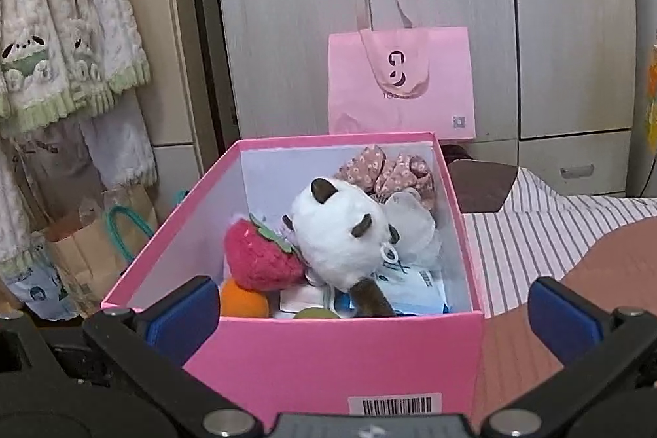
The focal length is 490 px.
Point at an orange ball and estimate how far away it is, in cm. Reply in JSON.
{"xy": [243, 304], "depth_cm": 35.6}
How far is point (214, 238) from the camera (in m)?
0.411
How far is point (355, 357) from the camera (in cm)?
22.6
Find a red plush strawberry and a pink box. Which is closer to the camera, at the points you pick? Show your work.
Red plush strawberry: pixel (259, 258), depth ≈ 35.8 cm
Pink box: pixel (337, 359), depth ≈ 22.7 cm
Depths: 22.7 < 35.8
Closer to the camera: pink box
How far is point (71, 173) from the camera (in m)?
1.324
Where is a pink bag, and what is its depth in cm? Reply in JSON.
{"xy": [403, 84], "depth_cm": 104.6}
